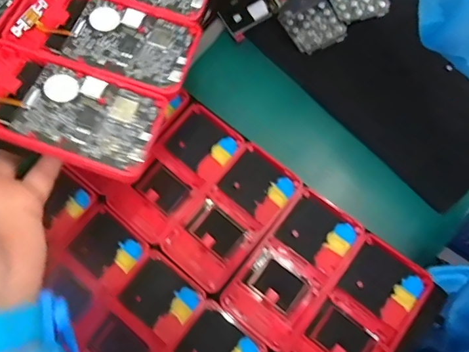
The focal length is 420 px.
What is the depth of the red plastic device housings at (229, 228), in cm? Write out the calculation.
Edge pixels: (275, 161), (182, 271)
Actual span ~ 12.2 cm
Apparent span = sqrt((275 - 182)**2 + (271 - 161)**2) = 144 px
Depth = focal length * actual span / apparent span = 420 * 12.2 / 144 = 35.6 cm
